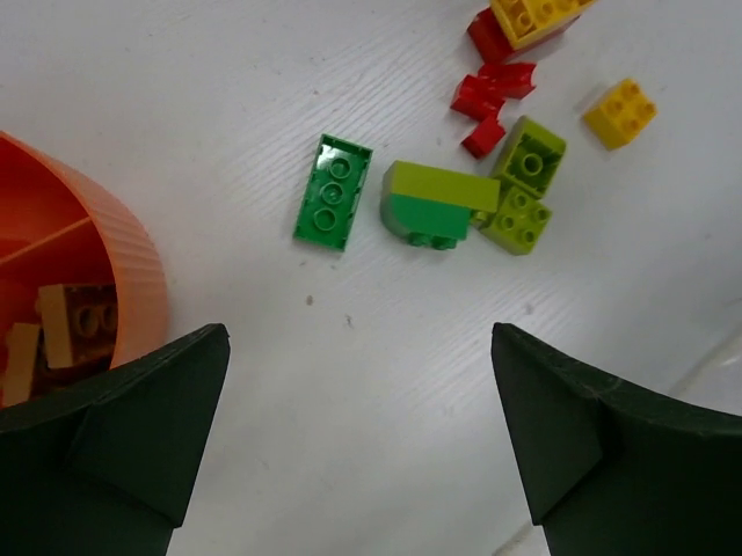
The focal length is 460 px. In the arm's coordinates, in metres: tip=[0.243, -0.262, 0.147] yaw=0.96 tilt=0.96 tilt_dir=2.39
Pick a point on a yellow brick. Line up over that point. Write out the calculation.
Yellow brick: pixel (619, 116)
Going straight down, the gripper lands at: (324, 323)
Error right in the image ~ 0.189 m
Error up in the image ~ 0.131 m
Image right, in the arm's axes = (cos(yaw), sin(yaw)) = (cos(0.96), sin(0.96)) = (0.574, 0.819)
Image up, in the arm's axes = (-sin(yaw), cos(yaw)) = (-0.819, 0.574)
Move = error right * image right + error up * image up = 0.189 * (0.574, 0.819) + 0.131 * (-0.819, 0.574) = (0.001, 0.230) m
Target = tip + move = (0.243, -0.262) + (0.001, 0.230) = (0.244, -0.032) m
Distance to move = sqrt(0.001**2 + 0.230**2) = 0.230 m
Lined up already (within 0.02 m)? 0.230 >= 0.02, so no
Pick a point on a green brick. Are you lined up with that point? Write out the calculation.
Green brick: pixel (341, 161)
Going straight down, the gripper lands at: (324, 323)
Error right in the image ~ 0.010 m
Error up in the image ~ 0.096 m
Image right, in the arm's axes = (cos(yaw), sin(yaw)) = (cos(0.96), sin(0.96)) = (0.574, 0.819)
Image up, in the arm's axes = (-sin(yaw), cos(yaw)) = (-0.819, 0.574)
Move = error right * image right + error up * image up = 0.010 * (0.574, 0.819) + 0.096 * (-0.819, 0.574) = (-0.073, 0.063) m
Target = tip + move = (0.243, -0.262) + (-0.073, 0.063) = (0.170, -0.199) m
Distance to move = sqrt((-0.073)**2 + 0.063**2) = 0.096 m
Lined up (within 0.02 m)? 0.096 >= 0.02, so no
